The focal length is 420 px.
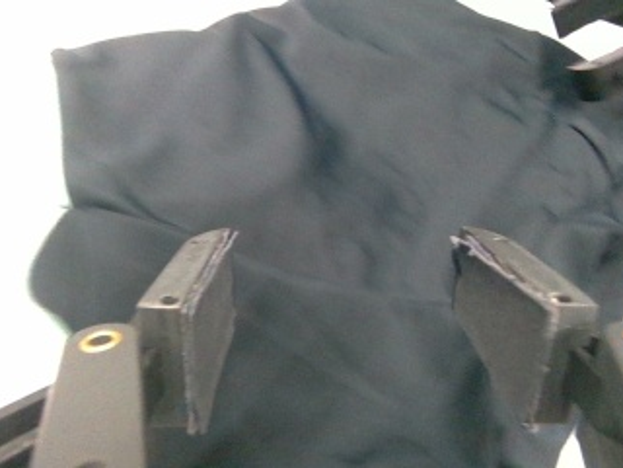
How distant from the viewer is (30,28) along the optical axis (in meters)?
0.269

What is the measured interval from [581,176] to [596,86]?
0.053 m

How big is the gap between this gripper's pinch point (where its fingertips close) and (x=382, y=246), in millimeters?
61

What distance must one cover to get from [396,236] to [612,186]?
0.129 metres

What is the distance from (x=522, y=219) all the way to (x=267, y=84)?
132 millimetres

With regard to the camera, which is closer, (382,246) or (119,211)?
(119,211)

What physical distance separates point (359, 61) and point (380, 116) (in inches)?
1.47

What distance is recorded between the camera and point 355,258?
0.164 meters

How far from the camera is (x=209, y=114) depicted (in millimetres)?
170

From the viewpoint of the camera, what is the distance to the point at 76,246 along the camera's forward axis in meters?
0.119

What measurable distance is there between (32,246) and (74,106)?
0.188ft

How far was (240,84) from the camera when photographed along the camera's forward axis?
0.185m

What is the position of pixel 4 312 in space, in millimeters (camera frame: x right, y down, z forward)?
(-106, 27, 143)

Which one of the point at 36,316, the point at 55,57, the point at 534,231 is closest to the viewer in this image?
the point at 36,316

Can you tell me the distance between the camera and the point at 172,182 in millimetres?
145

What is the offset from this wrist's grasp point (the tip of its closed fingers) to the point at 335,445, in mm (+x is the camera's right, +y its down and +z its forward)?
(0, 56, 13)

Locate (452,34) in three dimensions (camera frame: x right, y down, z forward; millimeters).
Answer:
(84, -119, 252)

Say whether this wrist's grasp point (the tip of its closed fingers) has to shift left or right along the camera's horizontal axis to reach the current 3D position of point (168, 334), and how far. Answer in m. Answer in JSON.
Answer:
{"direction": "left", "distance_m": 0.029}

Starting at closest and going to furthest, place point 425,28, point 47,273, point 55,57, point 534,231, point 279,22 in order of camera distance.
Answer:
1. point 47,273
2. point 55,57
3. point 534,231
4. point 279,22
5. point 425,28

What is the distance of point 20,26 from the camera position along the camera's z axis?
0.268m

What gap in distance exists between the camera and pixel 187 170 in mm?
151

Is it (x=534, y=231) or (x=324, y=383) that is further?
(x=534, y=231)

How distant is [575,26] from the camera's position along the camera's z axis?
0.265m

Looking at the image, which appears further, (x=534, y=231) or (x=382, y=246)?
(x=534, y=231)

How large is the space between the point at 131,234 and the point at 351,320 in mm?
76

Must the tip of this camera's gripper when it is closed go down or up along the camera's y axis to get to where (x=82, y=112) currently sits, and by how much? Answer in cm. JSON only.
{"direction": "up", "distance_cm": 5.2}

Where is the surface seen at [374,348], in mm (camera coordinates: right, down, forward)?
(21, 38, 143)
